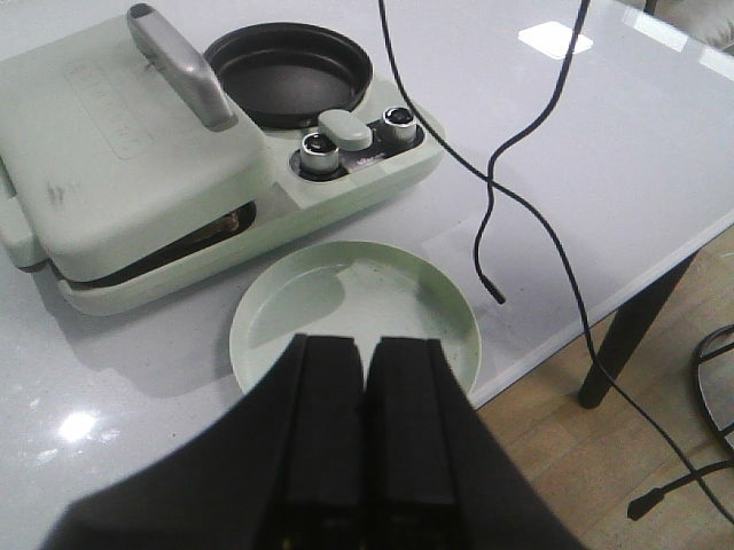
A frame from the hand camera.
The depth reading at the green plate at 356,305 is 18 inches.
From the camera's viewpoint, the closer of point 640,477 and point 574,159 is point 574,159.
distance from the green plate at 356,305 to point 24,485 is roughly 10 inches
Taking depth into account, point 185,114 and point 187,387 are 8 inches apart.
